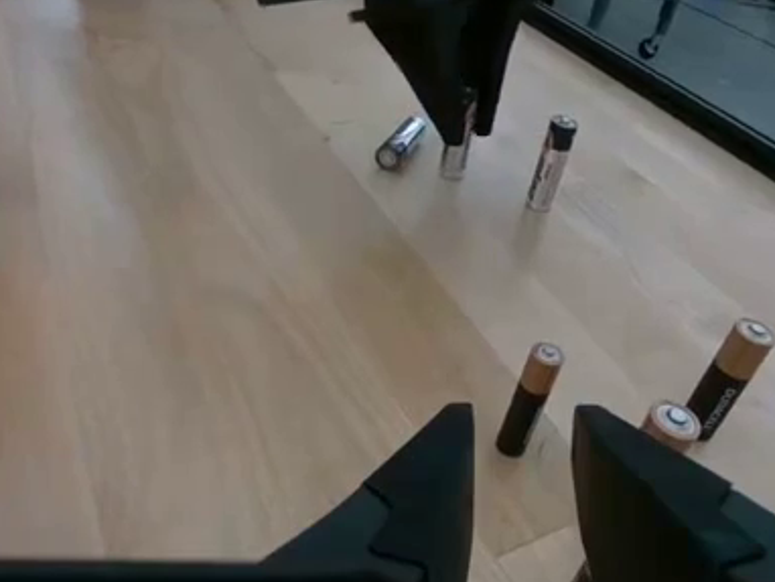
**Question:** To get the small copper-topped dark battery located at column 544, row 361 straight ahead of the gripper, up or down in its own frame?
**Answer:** down

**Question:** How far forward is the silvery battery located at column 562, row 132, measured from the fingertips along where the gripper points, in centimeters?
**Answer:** 23.3 cm

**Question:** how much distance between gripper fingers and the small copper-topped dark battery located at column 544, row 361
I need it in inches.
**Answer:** 3.1 in

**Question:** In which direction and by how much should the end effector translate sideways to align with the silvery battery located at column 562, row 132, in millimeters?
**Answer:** right: 35 mm

